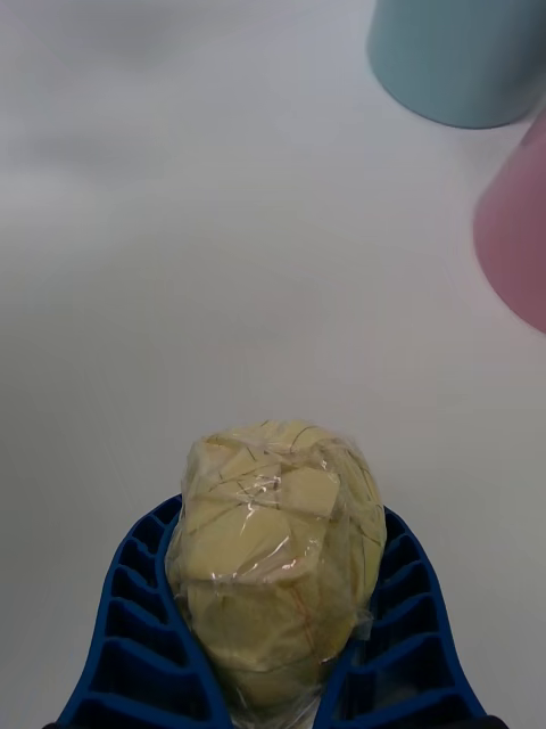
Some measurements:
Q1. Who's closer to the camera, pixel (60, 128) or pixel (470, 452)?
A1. Pixel (470, 452)

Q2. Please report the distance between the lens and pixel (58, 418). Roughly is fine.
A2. 259 mm

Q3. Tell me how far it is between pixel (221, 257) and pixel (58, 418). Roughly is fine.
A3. 142 mm

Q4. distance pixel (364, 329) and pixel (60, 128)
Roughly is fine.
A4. 263 mm

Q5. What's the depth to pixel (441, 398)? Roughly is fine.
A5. 276 mm

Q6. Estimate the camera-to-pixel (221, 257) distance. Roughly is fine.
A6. 297 mm

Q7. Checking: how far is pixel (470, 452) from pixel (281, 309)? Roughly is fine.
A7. 144 mm

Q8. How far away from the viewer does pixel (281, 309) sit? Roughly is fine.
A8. 288 mm

